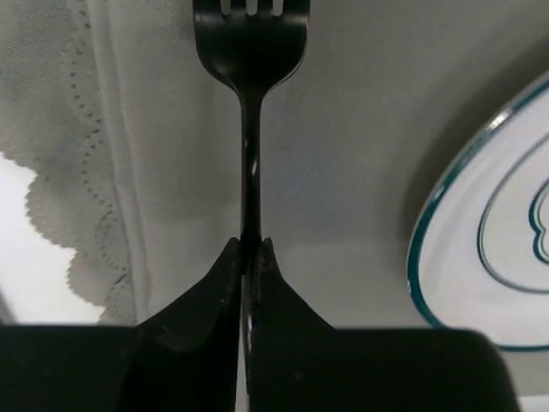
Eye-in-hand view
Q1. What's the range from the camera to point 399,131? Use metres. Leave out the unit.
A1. 0.153

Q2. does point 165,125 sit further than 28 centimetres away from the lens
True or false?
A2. False

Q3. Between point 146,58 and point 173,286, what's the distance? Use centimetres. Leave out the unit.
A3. 9.4

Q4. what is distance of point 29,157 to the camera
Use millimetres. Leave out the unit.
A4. 131

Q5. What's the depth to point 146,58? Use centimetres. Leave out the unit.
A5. 12.1

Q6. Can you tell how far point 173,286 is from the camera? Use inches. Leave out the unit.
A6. 7.0

